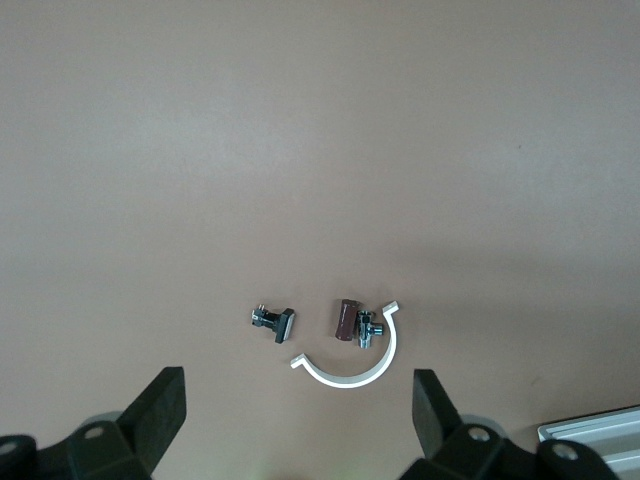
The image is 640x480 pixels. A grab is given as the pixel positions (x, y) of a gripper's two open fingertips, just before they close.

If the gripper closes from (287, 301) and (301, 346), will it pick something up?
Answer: No

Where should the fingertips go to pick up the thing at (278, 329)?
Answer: [[276, 349], [285, 299]]

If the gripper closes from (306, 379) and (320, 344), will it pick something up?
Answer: No

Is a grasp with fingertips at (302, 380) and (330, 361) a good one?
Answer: Yes

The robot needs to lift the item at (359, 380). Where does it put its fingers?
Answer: [[368, 386], [371, 359]]

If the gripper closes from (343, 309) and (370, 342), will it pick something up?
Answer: No

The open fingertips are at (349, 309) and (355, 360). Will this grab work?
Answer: No

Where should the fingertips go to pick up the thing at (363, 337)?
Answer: [[339, 343], [371, 306]]

